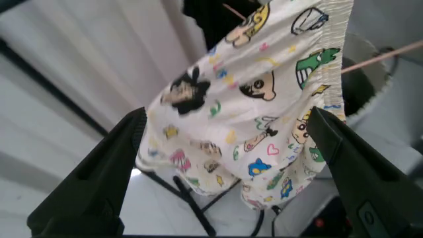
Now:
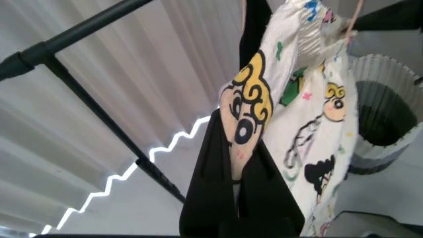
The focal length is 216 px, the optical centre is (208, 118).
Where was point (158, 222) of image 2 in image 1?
[135, 204]
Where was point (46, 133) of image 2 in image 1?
out of view
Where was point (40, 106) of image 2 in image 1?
out of view
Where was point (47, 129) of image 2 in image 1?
out of view
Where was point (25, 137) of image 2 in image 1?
out of view
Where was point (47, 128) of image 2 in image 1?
out of view
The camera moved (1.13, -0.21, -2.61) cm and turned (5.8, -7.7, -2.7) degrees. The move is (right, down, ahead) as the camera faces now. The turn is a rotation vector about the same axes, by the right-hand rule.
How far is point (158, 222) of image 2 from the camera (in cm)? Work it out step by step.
Match in image 1: (135, 204)
Lens distortion: small
Corrected for the turn = (135, 204) rotated by (-5.8, 7.7, 2.7) degrees = (159, 224)
Parallax in y = 224 - 222 = 2 px, too small to triangulate
Depth by eye ≈ 130.7 cm
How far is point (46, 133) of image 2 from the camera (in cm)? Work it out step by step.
Match in image 1: out of view, so can't triangulate
Depth by eye ≈ 107.7 cm
